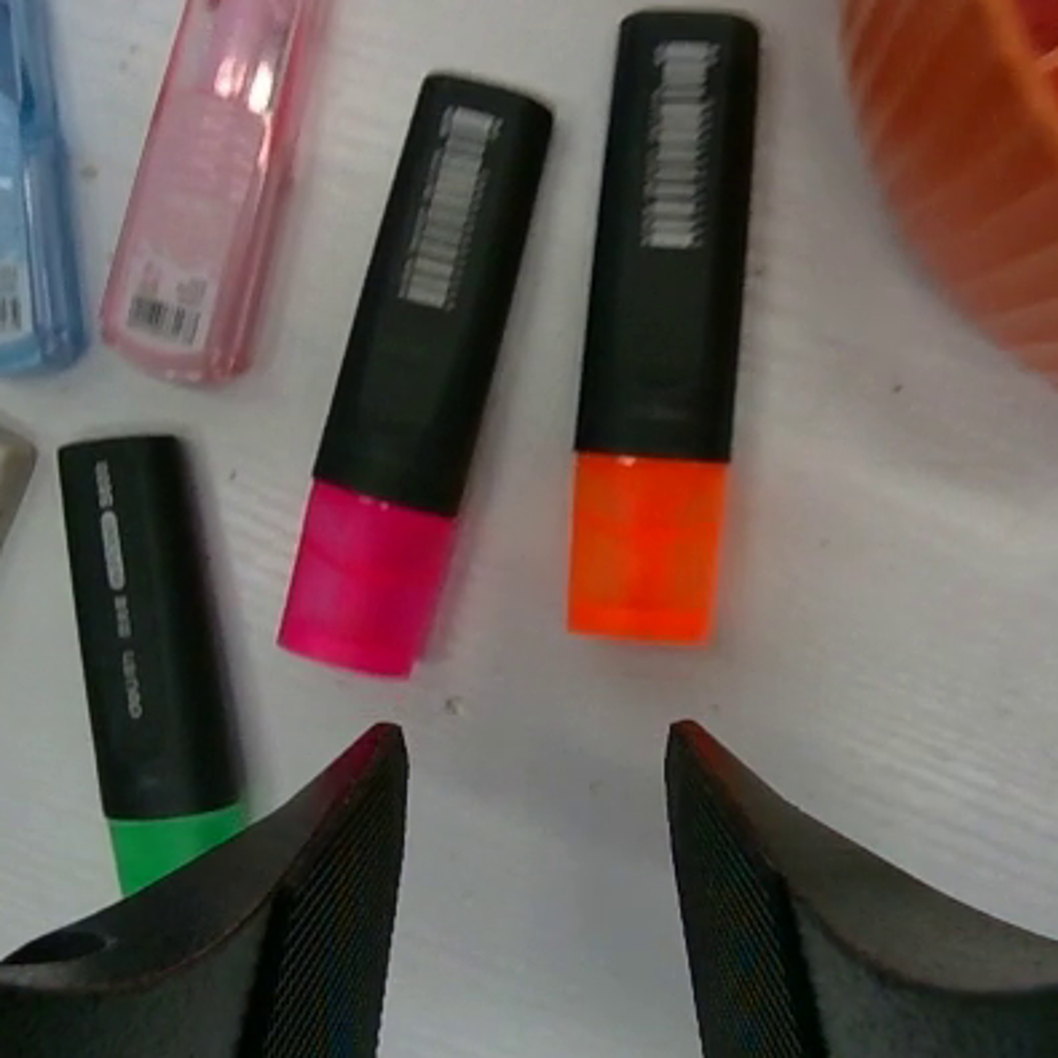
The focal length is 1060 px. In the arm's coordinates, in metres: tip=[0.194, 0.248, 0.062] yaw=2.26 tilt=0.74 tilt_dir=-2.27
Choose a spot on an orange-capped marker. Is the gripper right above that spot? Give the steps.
Orange-capped marker: at (654, 333)
Going straight down, the gripper lands at: (584, 657)
Offset right in the picture ≈ 0.014 m
Offset up in the picture ≈ 0.058 m
Picture right, in the arm's axes = (cos(yaw), sin(yaw)) = (cos(2.26), sin(2.26)) = (-0.636, 0.772)
Picture up, in the arm's axes = (-sin(yaw), cos(yaw)) = (-0.772, -0.636)
Move = offset right × picture right + offset up × picture up = 0.014 × (-0.636, 0.772) + 0.058 × (-0.772, -0.636) = (-0.054, -0.026) m
Target = tip + move = (0.194, 0.248) + (-0.054, -0.026) = (0.140, 0.222) m
Length of the move = √((-0.054)² + (-0.026)²) = 0.060 m
Lined up (within 0.02 m)? 0.060 ≥ 0.02, so no
